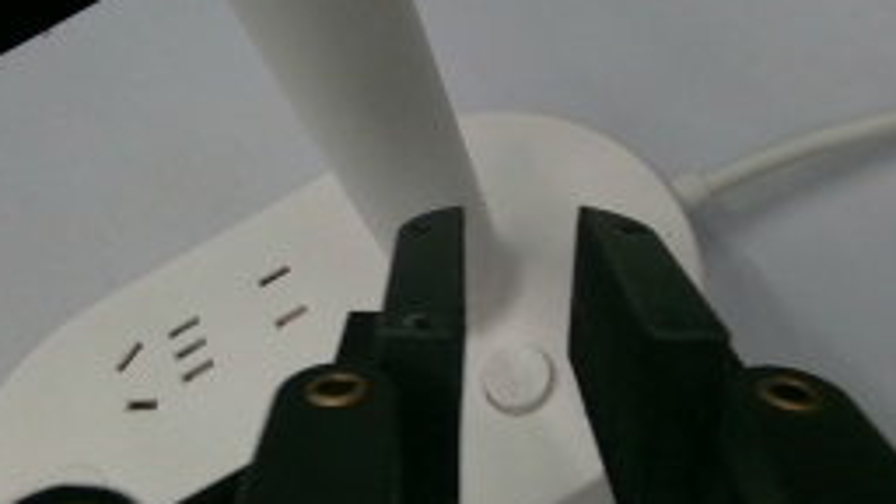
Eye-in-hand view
For a two-finger grasp, how wide is the round button (millimetres)? Tell me briefly. -> Just about 14 mm.
